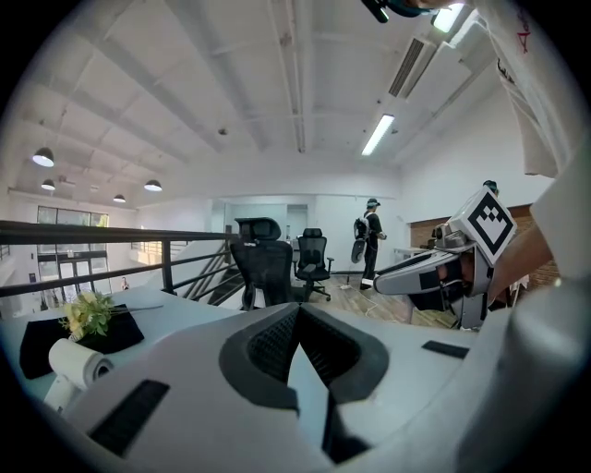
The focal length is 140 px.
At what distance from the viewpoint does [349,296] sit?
7.218 ft

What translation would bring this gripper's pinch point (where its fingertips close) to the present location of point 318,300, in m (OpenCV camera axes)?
(0.312, 0.986, 1.936)

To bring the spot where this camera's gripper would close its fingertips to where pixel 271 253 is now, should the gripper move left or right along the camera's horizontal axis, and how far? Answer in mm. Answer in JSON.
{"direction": "left", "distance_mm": 173}

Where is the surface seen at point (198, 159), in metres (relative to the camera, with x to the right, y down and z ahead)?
(-3.372, -2.548, 3.791)

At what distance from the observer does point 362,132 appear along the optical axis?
2.681m

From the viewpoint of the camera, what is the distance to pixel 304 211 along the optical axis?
539.2 centimetres

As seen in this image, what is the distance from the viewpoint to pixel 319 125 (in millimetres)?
2669

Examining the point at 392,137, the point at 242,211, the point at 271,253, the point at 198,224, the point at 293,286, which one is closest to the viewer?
the point at 271,253

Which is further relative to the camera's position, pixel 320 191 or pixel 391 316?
pixel 320 191

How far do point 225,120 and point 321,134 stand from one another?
2.348m

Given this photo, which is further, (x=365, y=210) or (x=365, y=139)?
(x=365, y=210)

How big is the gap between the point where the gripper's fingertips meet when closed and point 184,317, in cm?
44.8

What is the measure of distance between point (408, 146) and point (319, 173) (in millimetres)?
2481

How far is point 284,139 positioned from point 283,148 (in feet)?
1.131

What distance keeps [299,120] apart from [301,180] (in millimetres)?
1520

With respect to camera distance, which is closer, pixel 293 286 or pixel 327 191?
pixel 293 286

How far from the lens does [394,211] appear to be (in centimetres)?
349.1

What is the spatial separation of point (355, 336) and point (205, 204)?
4.879 meters

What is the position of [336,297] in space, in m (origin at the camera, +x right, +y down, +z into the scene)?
(0.644, 1.053, 2.144)

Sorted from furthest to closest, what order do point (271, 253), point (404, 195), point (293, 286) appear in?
point (404, 195), point (293, 286), point (271, 253)

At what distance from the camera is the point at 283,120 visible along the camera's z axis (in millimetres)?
2654

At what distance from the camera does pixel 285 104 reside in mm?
2183

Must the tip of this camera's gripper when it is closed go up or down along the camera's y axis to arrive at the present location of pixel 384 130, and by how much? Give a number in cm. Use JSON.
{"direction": "up", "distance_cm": 186.9}

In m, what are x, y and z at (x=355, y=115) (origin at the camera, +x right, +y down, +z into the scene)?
(1.188, -2.441, 2.200)

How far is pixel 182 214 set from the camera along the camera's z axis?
12.738 feet

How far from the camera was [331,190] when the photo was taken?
3.598 meters

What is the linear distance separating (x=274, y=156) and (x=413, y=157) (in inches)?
150.80
